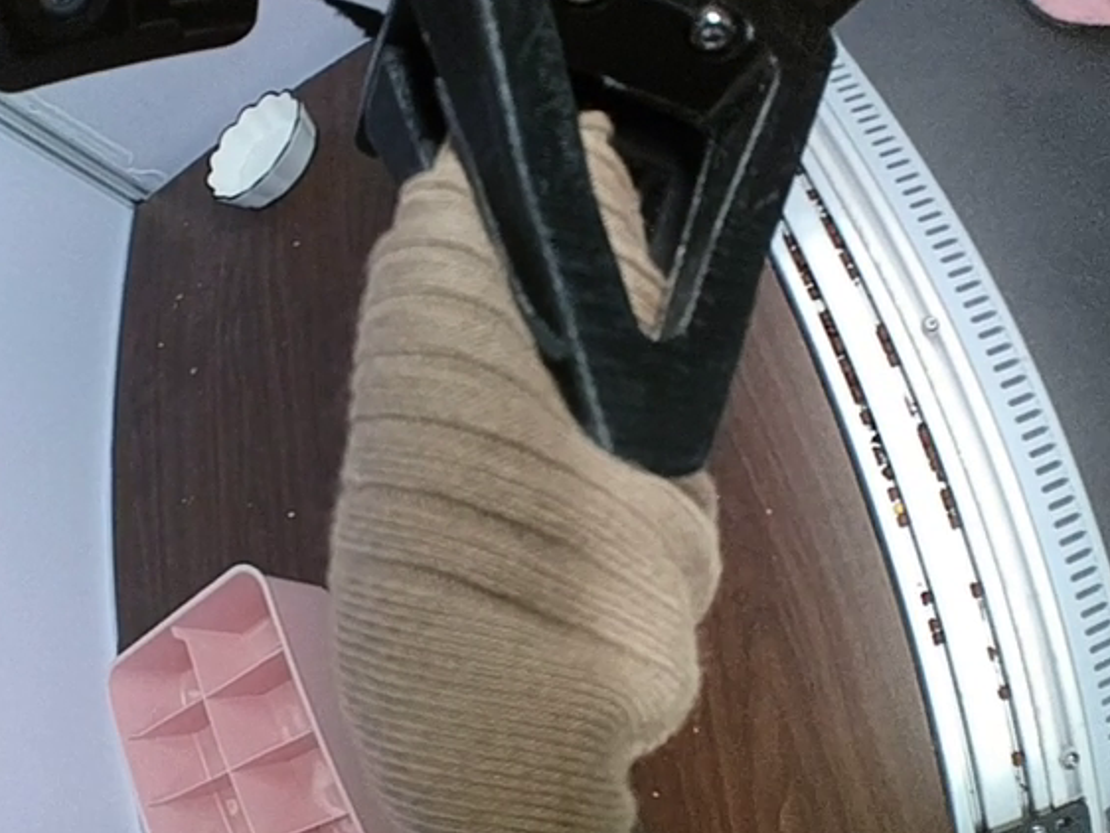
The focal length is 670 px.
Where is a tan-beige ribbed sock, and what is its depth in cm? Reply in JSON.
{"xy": [526, 579], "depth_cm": 6.1}
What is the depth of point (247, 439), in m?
0.570
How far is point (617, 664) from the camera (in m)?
0.061
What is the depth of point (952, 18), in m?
0.396
